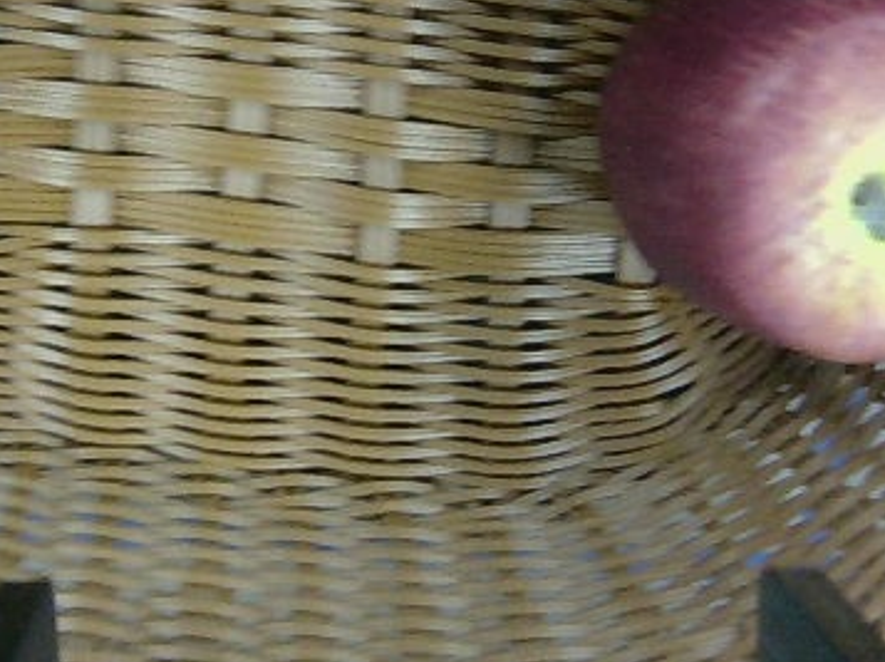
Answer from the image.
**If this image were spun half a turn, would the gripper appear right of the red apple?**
yes

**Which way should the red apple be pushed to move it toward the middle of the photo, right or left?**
left

